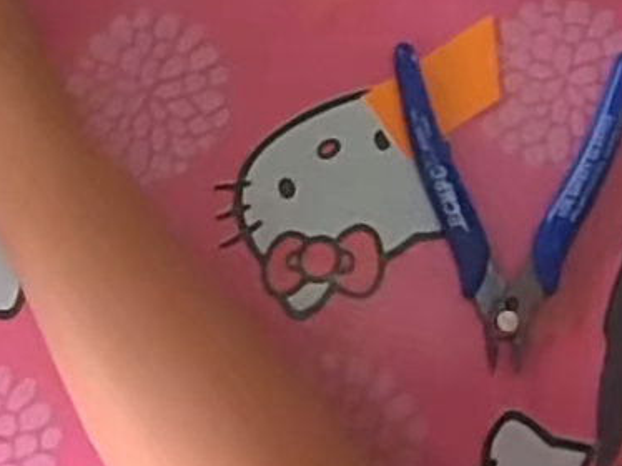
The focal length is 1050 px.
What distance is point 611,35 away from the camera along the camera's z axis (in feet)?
1.315

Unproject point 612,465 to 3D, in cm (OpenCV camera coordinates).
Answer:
(10.6, 8.2, 37.0)

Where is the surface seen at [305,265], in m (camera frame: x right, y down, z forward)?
(-0.002, 0.012, 0.390)

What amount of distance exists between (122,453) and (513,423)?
142mm

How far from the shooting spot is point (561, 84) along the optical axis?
1.308ft

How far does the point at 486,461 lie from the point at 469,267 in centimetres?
6.9

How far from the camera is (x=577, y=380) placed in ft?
1.229

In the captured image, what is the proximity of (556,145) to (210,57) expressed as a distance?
0.136m

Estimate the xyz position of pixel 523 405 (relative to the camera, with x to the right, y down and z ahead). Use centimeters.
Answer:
(7.5, 6.1, 37.4)

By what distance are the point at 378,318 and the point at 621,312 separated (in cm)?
8.8

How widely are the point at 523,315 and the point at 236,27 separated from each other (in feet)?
0.508

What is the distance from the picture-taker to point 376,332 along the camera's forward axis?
384mm

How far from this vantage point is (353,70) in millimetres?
403

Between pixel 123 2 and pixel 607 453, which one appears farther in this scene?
pixel 123 2

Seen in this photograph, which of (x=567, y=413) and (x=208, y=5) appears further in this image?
(x=208, y=5)

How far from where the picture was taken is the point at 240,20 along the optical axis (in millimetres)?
409

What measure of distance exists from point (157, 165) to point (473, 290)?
127 mm

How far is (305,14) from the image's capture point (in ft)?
1.344

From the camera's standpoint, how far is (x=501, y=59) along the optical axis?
1.316 feet

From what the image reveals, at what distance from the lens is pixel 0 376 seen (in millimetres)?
388

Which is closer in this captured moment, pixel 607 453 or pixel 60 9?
pixel 607 453
